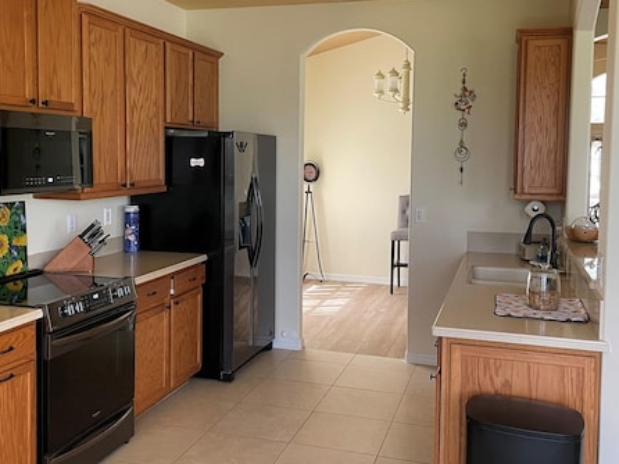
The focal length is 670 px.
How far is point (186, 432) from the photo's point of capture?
371 cm

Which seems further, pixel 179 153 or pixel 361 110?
pixel 361 110

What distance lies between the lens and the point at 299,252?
5.20m

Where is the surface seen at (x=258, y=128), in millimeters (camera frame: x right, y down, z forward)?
(-394, -804, 5157)

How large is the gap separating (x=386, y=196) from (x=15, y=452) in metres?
5.78

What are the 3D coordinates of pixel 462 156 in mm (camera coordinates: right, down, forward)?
(1084, -538, 4765)

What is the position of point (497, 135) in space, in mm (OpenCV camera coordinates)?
(1309, -675, 4692)

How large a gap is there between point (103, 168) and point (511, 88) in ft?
9.14

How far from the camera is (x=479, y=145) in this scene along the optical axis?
4734 mm

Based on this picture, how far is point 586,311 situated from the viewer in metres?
2.91

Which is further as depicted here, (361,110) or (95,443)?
(361,110)

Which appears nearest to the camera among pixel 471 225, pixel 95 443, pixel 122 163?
pixel 95 443

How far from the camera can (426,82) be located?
478cm

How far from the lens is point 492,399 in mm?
2577

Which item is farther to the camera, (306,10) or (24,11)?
(306,10)

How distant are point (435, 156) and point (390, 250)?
3.16 meters

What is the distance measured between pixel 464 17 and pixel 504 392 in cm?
295

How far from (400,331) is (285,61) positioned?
2.56 metres

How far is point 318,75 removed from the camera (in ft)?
26.5

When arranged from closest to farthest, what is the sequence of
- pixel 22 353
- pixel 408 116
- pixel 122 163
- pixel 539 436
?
pixel 539 436 < pixel 22 353 < pixel 122 163 < pixel 408 116

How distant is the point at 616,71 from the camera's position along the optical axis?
2.38 metres

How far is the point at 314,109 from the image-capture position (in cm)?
813

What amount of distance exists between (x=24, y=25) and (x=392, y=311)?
4660 millimetres
